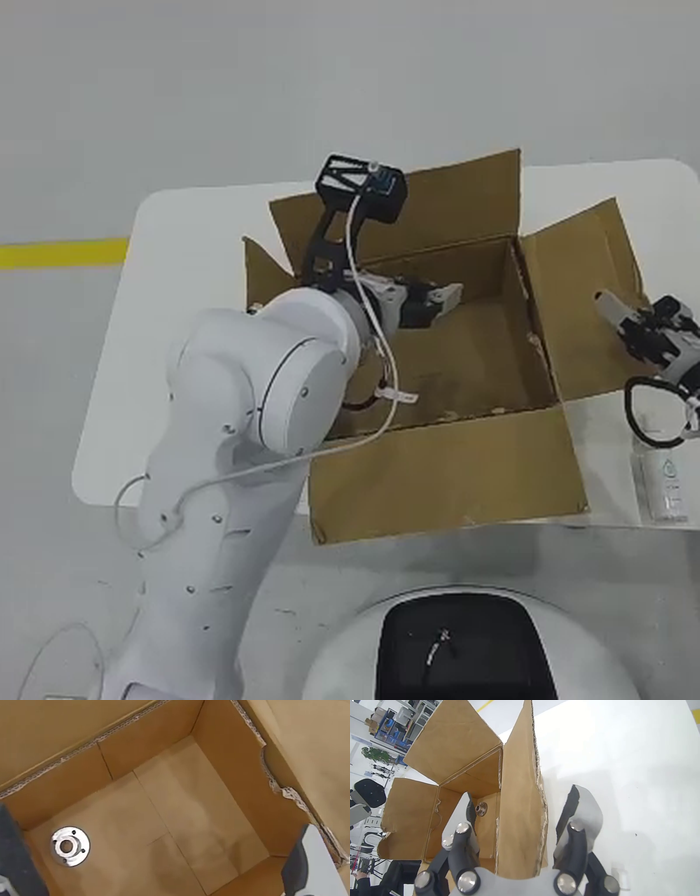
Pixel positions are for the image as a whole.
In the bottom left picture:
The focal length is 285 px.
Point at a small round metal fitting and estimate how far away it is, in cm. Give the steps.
Pixel: (71, 846)
Edges: (57, 829), (84, 860)
Apparent size = √((84 − 57)² + (860 − 829)²) = 41 px
Real size ≈ 6.0 cm
Depth = focal length × real size / apparent size = 285 × 6.0 / 41 = 41.7 cm
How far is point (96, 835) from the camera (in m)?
0.42
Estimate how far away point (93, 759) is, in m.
0.32
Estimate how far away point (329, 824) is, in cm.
28.3
